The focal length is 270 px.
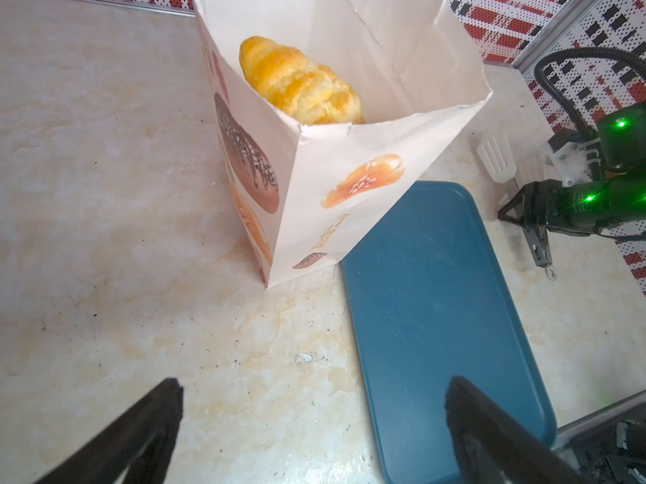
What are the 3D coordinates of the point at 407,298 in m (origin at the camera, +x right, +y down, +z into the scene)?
(0.120, 0.074, 0.390)

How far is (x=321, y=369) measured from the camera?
0.329 meters

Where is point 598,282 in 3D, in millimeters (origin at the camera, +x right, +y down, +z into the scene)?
(515, 70, 526)

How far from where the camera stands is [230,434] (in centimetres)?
28.1

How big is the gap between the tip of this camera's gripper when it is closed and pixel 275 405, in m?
0.245

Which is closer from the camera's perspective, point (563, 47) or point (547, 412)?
point (547, 412)

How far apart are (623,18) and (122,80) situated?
0.977 meters

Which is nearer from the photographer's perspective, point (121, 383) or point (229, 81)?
point (229, 81)

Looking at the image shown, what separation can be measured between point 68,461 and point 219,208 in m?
0.324

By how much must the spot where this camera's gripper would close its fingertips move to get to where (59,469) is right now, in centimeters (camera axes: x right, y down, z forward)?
(-5.4, -0.3, -3.6)

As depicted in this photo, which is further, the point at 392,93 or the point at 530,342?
the point at 530,342

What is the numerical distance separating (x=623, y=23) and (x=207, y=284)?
37.47 inches

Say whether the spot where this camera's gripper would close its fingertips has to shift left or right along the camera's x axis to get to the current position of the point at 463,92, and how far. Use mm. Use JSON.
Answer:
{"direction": "right", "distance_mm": 88}

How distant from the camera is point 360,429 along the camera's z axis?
1.047 feet

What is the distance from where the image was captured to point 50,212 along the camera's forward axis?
0.301 metres

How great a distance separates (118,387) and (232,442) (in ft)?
0.411

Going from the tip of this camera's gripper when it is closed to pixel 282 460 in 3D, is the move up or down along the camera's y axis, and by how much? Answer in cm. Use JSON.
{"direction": "down", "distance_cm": 16.4}

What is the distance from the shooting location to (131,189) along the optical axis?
0.335 meters

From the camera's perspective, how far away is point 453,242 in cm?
44.8

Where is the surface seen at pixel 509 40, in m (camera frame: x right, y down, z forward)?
(0.476, -0.484, 0.706)

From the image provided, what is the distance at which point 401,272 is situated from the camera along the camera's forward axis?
1.314 ft

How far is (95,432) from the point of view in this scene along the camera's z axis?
0.822ft

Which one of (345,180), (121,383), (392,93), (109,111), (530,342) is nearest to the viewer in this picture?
(345,180)

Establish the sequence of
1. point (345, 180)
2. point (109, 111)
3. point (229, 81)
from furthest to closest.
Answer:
1. point (109, 111)
2. point (345, 180)
3. point (229, 81)

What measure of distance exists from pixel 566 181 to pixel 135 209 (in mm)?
596

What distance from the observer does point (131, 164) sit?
0.347 meters

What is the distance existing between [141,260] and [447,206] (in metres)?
0.460
